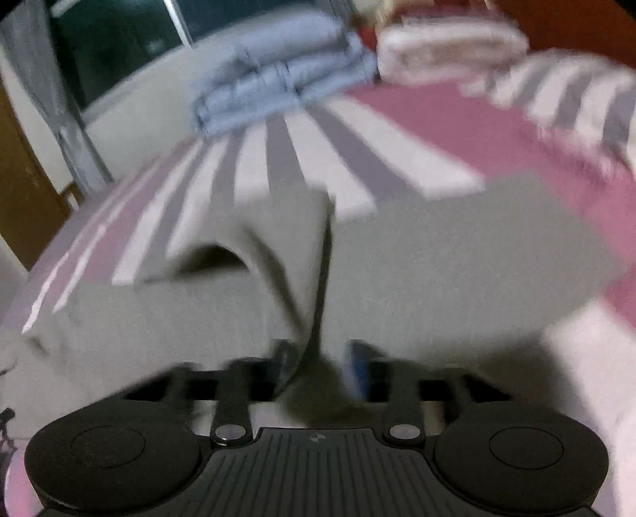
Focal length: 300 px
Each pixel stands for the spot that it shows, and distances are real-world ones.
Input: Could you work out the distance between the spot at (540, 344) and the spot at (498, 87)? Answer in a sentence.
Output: Measured in 3D, the distance from the spot at (540, 344) to the spot at (498, 87) is 54.3 cm.
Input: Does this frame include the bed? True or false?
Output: True.
